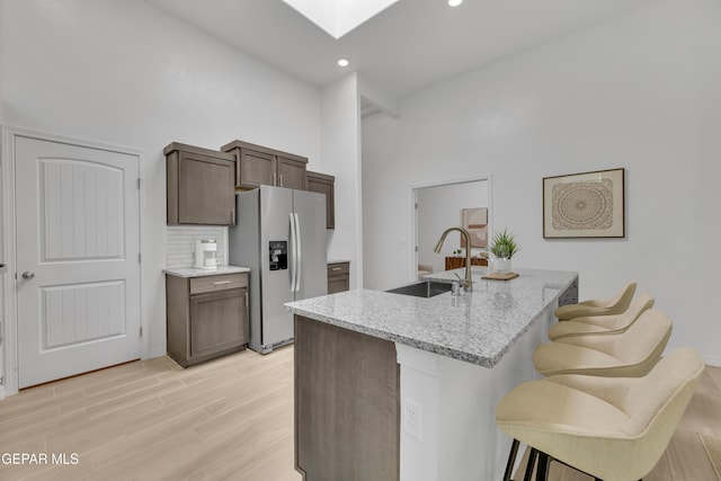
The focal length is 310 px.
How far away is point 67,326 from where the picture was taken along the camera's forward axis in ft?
8.89

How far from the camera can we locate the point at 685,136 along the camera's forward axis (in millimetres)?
3018

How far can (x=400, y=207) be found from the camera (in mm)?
5238

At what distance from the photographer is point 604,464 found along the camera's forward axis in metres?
0.83

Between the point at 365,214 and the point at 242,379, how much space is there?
3672 millimetres

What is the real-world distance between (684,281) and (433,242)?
4802 mm

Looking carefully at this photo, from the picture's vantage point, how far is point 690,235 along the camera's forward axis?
2998 mm

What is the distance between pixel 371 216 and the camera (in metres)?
5.67

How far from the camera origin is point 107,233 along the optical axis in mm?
2928

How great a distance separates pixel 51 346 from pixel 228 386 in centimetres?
156

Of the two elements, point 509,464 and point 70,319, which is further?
point 70,319

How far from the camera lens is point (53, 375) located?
8.67 ft

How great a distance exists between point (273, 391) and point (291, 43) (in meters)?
3.92

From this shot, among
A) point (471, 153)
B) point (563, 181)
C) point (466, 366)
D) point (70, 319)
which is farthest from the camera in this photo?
point (471, 153)

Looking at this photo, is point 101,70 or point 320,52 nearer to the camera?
point 101,70

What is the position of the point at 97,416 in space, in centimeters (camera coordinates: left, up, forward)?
(183, -122, 215)

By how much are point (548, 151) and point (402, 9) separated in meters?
2.34

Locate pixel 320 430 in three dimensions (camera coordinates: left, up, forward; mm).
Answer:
(176, -838, 1361)

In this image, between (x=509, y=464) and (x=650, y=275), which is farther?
(x=650, y=275)

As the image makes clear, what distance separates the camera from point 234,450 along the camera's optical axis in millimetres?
1811

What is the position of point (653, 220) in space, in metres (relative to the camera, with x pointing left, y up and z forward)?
(-3.00, 0.21, 3.16)

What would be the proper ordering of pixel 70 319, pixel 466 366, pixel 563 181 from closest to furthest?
pixel 466 366
pixel 70 319
pixel 563 181

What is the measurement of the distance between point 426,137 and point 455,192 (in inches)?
109
